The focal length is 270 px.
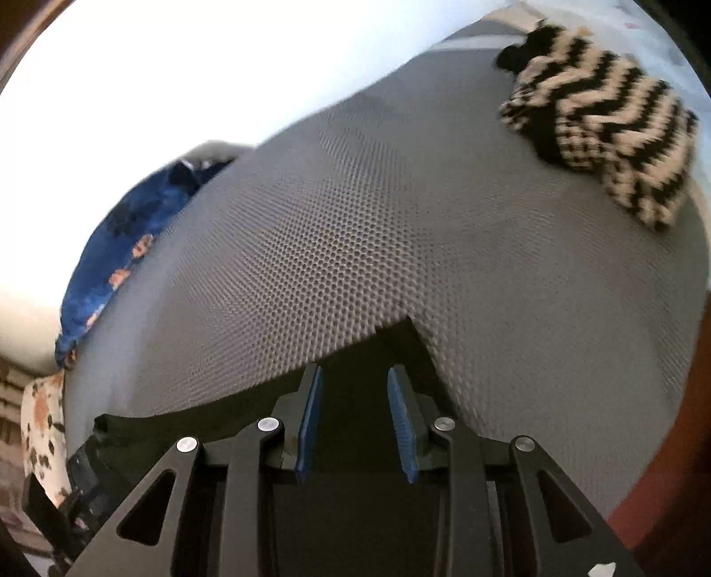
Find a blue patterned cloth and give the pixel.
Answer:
(119, 249)

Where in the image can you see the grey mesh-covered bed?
[400, 222]

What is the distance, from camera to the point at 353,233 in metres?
0.218

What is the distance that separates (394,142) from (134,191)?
44.4 centimetres

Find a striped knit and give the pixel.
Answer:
(600, 129)

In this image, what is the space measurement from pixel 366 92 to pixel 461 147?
203mm

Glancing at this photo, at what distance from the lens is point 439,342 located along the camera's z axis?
6.66 inches

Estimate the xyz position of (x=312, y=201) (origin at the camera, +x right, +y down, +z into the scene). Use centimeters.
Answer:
(-4.1, -8.5, 25.7)

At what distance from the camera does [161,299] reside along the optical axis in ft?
1.019

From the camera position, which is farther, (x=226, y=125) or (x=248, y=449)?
(x=226, y=125)

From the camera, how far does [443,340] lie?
0.554 feet

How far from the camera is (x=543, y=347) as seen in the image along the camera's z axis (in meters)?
0.144

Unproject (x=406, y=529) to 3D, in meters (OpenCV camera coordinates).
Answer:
(0.031, 0.142, 0.114)

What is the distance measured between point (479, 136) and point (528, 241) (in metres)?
0.147

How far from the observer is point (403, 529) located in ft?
0.376

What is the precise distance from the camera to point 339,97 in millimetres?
383

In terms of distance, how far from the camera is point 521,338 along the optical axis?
0.152 meters

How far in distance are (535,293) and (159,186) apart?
513 millimetres

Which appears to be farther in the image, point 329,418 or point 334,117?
point 334,117

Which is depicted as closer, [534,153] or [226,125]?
[534,153]
